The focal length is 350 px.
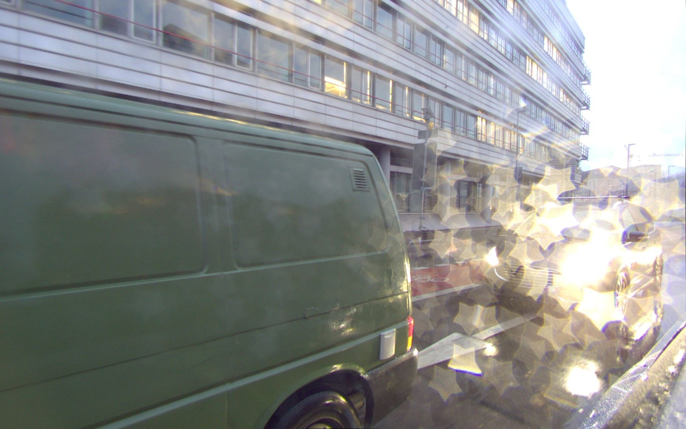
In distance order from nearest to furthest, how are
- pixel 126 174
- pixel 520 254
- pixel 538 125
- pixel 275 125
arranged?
pixel 126 174, pixel 275 125, pixel 520 254, pixel 538 125

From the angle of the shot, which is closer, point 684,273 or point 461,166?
point 684,273

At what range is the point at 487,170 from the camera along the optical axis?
84.3ft

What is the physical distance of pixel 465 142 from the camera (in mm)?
21634

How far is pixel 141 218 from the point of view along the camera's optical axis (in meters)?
1.12

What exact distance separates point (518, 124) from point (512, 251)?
26.6 metres

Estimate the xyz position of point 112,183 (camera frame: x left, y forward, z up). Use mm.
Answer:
(698, 1093, 78)

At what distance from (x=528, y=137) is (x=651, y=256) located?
2654 cm

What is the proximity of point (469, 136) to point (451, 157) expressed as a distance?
2042 millimetres

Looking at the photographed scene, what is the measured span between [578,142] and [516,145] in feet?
65.1

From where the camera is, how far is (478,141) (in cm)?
2292

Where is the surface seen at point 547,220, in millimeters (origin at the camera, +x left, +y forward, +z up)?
(-4279, 7256, -198)

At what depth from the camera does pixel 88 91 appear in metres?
1.21

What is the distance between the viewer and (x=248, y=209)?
1338 mm

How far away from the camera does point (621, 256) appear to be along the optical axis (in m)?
5.34

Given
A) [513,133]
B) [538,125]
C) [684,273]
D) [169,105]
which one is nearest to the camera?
[169,105]

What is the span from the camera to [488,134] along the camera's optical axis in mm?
24327

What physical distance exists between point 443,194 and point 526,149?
12809 millimetres

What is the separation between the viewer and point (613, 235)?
5.49 m

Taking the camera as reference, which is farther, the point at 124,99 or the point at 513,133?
the point at 513,133

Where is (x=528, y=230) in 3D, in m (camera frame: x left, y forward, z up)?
(-3.61, 6.74, -0.37)

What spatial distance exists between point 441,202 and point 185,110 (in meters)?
21.7

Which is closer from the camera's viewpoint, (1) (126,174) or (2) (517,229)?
(1) (126,174)
